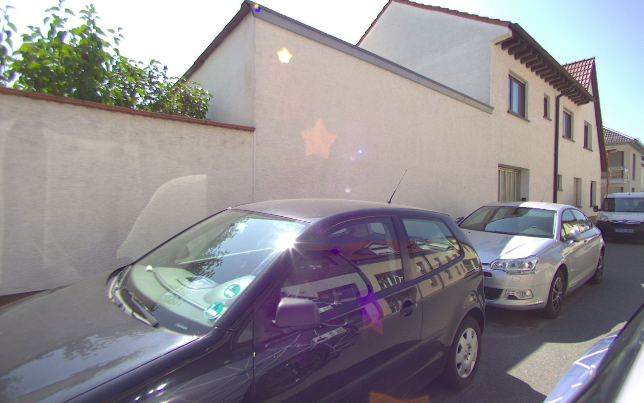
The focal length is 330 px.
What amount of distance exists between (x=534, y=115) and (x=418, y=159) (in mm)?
7216

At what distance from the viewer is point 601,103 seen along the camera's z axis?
17712 mm

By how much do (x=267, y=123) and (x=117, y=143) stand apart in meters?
1.89

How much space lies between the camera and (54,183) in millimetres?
3133

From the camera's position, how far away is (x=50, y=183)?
3.12 metres

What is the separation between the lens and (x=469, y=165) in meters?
8.46

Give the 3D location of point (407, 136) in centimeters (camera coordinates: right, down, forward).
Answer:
(180, -118, 669)

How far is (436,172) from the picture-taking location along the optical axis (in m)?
7.47

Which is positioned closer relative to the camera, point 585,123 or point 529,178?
point 529,178

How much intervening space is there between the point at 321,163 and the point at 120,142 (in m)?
2.80

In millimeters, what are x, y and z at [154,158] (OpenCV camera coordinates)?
(-1814, -416, 3692)

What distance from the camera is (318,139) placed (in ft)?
17.2

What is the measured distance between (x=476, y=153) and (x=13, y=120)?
8913 millimetres

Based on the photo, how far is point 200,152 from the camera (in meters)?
4.06

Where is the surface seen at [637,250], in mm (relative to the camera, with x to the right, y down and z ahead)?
(9598, 1515, 9985)

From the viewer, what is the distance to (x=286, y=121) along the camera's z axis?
4.90m

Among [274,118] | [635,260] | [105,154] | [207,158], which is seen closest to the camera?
[105,154]

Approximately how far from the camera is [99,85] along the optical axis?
11.2 ft

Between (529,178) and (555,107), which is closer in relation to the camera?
(529,178)

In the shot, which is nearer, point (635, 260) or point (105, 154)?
point (105, 154)

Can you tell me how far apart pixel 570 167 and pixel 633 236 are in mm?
3908

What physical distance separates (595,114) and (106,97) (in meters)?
22.2

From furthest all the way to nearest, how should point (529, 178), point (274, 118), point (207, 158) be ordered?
point (529, 178) → point (274, 118) → point (207, 158)
